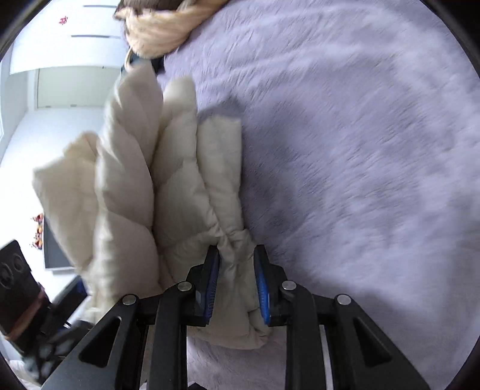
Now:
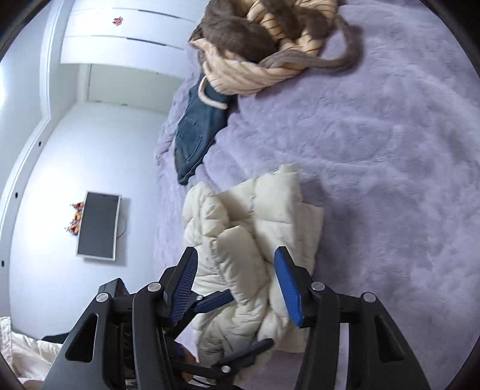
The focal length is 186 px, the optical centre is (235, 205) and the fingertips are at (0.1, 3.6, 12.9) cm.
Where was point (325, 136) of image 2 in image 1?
[240, 44]
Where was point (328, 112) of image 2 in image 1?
[244, 26]
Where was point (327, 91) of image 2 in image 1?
[242, 10]
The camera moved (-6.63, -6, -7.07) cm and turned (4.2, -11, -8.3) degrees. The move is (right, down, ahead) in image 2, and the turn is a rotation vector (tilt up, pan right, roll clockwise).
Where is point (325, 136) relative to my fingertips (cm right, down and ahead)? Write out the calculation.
Same point in image 1: (240, 44)
Lens distortion: too large to triangulate
Estimated depth ≈ 22.0 cm
Right of the camera ≈ 12.3 cm
Down from the camera ≈ -9.5 cm
From the fingertips = (right, down, depth) - fingertips = (12.3, -9.5, 22.0) - (0.1, 3.6, 12.9) = (12.2, -13.1, 9.1) cm
Is that point where the fingertips would close? no
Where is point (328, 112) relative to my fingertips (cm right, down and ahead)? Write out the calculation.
Same point in image 1: (244, 26)
Lens distortion: too large to triangulate
Estimated depth ≈ 21.6 cm
Right of the camera ≈ 13.1 cm
Down from the camera ≈ -13.1 cm
From the fingertips = (right, down, depth) - fingertips = (13.1, -13.1, 21.6) - (0.1, 3.6, 12.9) = (13.0, -16.7, 8.7) cm
Is that point where the fingertips would close? no
